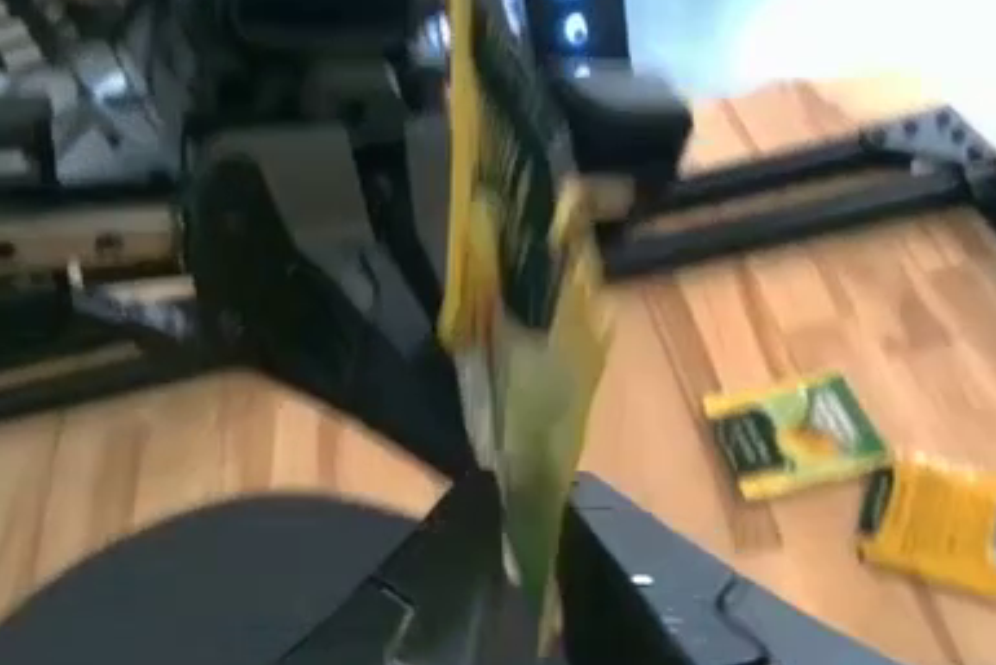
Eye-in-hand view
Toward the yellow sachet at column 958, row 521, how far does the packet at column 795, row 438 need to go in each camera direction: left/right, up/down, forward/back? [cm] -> 5.4 cm right, 3.4 cm down, 5.1 cm back
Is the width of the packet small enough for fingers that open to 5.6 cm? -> No
